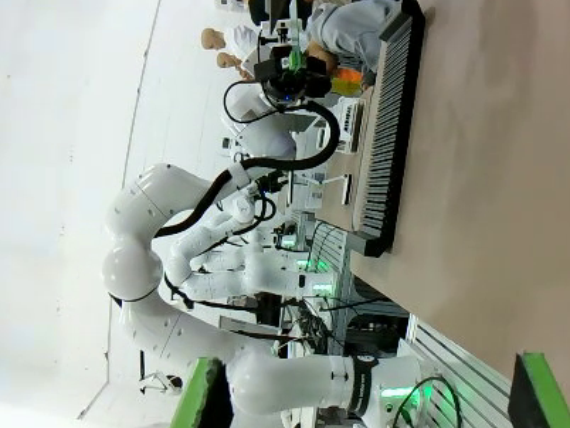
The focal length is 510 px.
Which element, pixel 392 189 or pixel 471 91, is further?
pixel 392 189

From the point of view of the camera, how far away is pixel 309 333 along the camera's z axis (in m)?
2.38

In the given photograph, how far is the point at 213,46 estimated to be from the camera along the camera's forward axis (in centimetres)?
378.5

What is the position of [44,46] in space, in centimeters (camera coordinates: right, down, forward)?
(-258.5, -175.5, 480.9)

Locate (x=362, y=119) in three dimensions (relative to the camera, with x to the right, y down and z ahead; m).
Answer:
(0.323, -0.402, 2.123)

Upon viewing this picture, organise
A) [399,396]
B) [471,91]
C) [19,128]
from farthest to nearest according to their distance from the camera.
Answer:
[19,128] > [399,396] > [471,91]

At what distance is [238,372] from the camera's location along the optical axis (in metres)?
0.97

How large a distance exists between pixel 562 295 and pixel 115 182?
5.07 m

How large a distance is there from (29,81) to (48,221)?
148.7cm

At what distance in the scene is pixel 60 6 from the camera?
478.2cm

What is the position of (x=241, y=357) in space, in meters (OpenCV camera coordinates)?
(-0.091, 0.287, 0.994)

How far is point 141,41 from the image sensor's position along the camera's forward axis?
4.90 metres

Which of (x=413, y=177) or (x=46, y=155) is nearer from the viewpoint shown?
(x=413, y=177)

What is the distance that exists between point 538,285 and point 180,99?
16.097 feet

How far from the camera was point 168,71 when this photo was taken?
4954 mm

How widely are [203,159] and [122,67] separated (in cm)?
128.3

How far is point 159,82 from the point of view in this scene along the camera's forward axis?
495.7 centimetres

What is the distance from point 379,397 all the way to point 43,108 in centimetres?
499.1

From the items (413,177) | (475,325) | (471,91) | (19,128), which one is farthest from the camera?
(19,128)

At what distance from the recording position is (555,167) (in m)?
0.41

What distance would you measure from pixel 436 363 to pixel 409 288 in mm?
280

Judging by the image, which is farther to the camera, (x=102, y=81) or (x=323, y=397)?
(x=102, y=81)

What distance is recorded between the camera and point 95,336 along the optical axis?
17.030 feet
